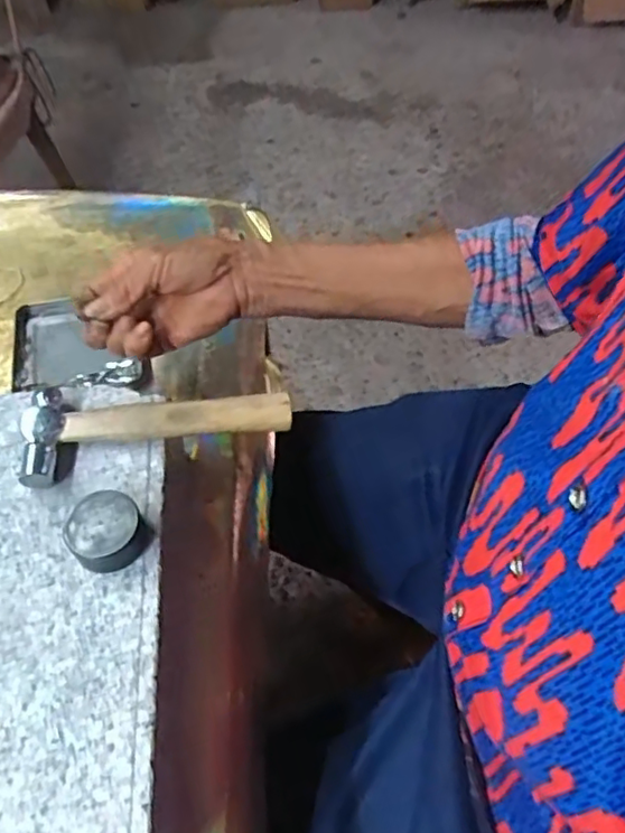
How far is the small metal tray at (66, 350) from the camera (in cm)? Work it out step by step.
Endpoints: (12, 364), (151, 364)
Physical size ≈ 11.0 cm
Size in pixels = 151 - 12 = 139 px
Focal length ≈ 660 px
Distance from the camera = focal length · physical size / size in pixels = 660 · 11.0 / 139 = 52.2 cm
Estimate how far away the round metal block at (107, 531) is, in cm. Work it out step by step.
Endpoints: (75, 558), (137, 506)
Physical size ≈ 4.2 cm
Size in pixels = √((137 - 75)² + (558 - 506)²) = 81 px
Distance from the camera = focal length · physical size / size in pixels = 660 · 4.2 / 81 = 34.2 cm
